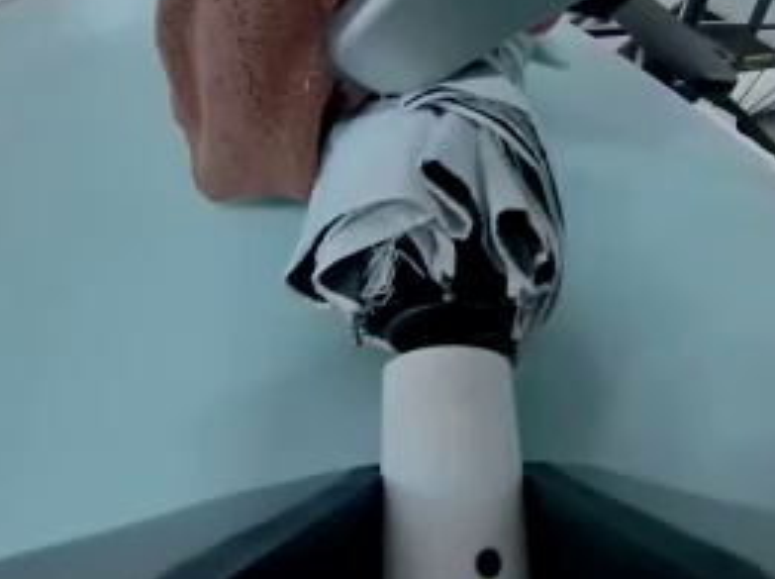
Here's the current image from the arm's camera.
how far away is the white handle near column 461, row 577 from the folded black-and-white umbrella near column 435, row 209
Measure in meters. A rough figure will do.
approximately 0.08 m

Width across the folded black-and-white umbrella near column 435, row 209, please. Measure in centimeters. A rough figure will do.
approximately 6 cm

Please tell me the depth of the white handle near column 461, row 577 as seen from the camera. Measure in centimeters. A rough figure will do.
approximately 8 cm

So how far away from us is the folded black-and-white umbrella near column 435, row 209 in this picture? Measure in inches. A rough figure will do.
approximately 4 in

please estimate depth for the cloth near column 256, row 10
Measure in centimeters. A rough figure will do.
approximately 9 cm

